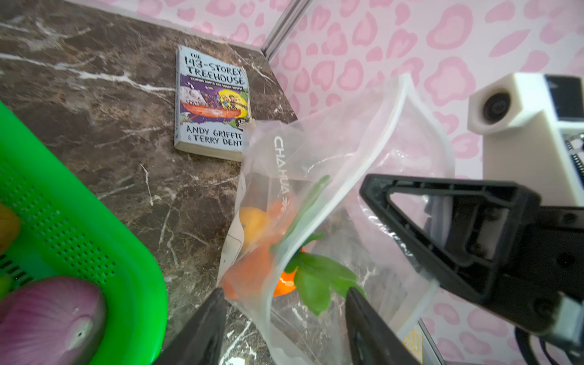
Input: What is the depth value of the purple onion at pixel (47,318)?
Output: ~135 millimetres
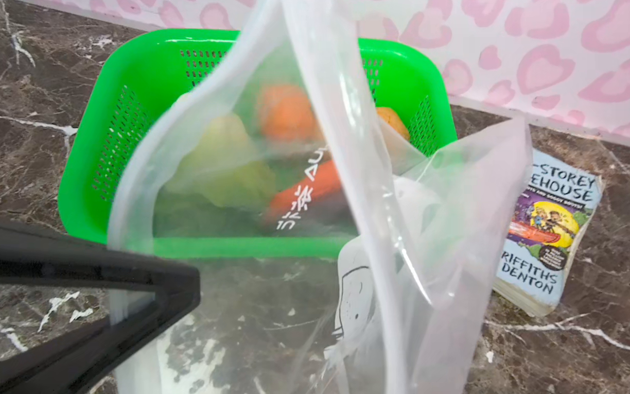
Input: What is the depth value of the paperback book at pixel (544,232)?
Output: ~386 millimetres
